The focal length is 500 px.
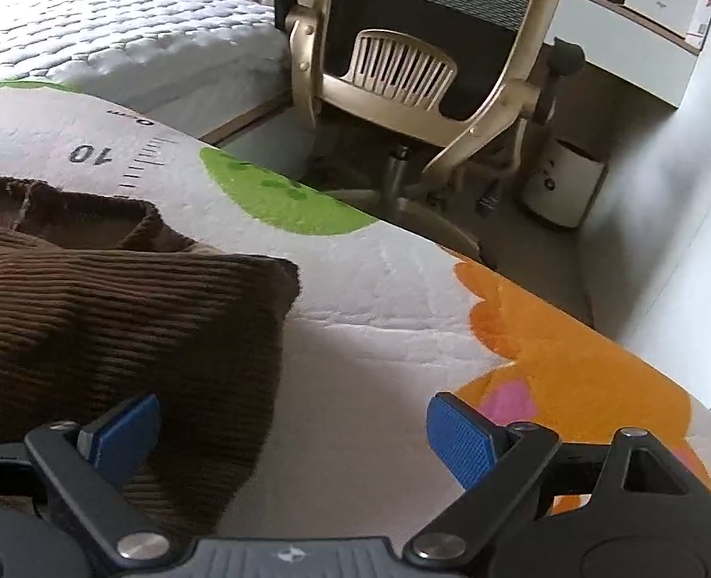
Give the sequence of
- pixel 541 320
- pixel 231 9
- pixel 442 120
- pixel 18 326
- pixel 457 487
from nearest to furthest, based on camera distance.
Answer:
pixel 18 326 → pixel 457 487 → pixel 541 320 → pixel 442 120 → pixel 231 9

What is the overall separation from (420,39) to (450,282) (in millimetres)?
700

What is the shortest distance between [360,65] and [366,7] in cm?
11.8

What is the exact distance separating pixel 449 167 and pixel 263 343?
2.442 feet

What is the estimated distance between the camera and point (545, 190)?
1.606 metres

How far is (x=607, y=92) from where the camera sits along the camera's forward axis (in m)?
1.453

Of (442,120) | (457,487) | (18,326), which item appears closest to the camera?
(18,326)

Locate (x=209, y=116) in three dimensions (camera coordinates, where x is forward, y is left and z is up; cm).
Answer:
(74.8, 22.8, 27.7)

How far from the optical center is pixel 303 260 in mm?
252

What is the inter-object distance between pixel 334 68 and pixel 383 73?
0.107m

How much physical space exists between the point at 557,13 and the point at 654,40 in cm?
26.2

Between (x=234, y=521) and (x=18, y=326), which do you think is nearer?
(x=18, y=326)

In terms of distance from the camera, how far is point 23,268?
0.469 feet

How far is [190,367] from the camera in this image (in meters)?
0.146

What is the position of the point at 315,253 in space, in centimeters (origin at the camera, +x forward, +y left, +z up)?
(25.8, 2.1, 1.8)

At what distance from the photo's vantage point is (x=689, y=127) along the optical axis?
0.974 metres

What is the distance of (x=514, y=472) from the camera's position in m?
0.077

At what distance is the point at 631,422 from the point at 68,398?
0.837ft

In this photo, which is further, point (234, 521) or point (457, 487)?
point (457, 487)

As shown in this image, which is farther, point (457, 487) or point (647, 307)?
point (647, 307)

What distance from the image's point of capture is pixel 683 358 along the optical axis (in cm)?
78.2

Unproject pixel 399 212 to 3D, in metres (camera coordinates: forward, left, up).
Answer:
(1.183, -0.106, 0.180)

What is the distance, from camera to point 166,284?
153 millimetres
